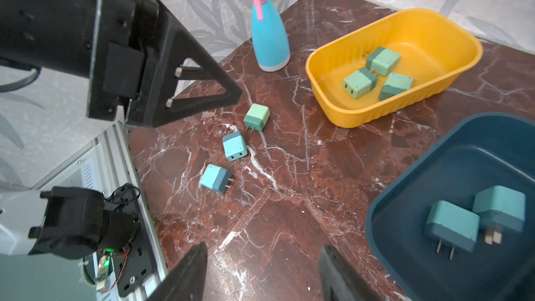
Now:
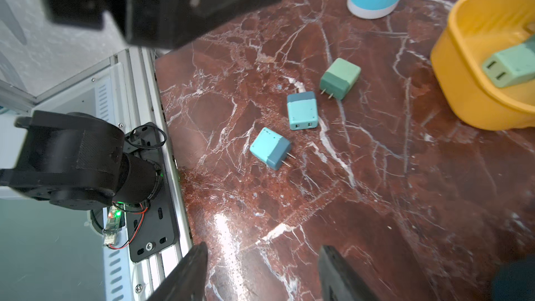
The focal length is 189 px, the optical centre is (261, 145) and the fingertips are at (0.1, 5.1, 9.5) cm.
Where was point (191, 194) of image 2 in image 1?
[163, 230]
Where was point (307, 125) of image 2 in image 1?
[239, 155]
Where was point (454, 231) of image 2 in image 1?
[343, 201]
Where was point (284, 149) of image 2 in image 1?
[223, 176]
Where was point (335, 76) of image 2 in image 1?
[252, 116]
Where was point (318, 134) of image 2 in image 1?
[249, 159]
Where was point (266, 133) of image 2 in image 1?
[210, 168]
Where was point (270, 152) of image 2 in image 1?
[214, 180]
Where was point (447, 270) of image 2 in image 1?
[342, 230]
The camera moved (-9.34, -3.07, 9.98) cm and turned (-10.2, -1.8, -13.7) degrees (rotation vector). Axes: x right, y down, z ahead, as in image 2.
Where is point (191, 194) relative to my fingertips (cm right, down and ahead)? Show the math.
Same point in image 1: (163, 230)
Lens distortion: small
Corrected for the turn = (163, 230) rotated by (10.2, 1.8, 13.7) degrees = (163, 169)
Parallax in x = 163 - 191 = -28 px
Pixels from centre = 163 - 261 = -98 px
Depth = (focal length × move right - pixels from centre × move ahead) / parallax = (189 × (-9.34) - (-98) × 9.98) / (-28) = (-1765.26 - (-978.04)) / (-28) = -787.22 / (-28) = 28.1 cm
Right of the camera ≈ -10.4 cm
Down from the camera ≈ 6.8 cm
Offset = (right, down, depth) - fingertips = (-10.4, 6.8, 28.1) - (0.1, 5.1, 9.5) = (-10.5, 1.7, 18.6) cm
If I closed now, would that point be between the fingertips? no
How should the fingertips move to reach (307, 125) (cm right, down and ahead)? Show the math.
Same point in image 1: (239, 155)
Lens distortion: small
Corrected for the turn = (239, 155) rotated by (10.2, 1.8, 13.7) degrees = (247, 117)
Parallax in x = 247 - 307 = -60 px
Pixels from centre = 247 - 261 = -14 px
Depth = (focal length × move right - pixels from centre × move ahead) / parallax = (189 × (-9.34) - (-14) × 9.98) / (-60) = (-1765.26 - (-139.72)) / (-60) = -1625.54 / (-60) = 27.1 cm
Right of the camera ≈ 6.6 cm
Down from the camera ≈ -2.7 cm
Offset = (right, down, depth) - fingertips = (6.6, -2.7, 27.1) - (0.1, 5.1, 9.5) = (6.5, -7.8, 17.6) cm
If I closed now, would that point be between the fingertips? no
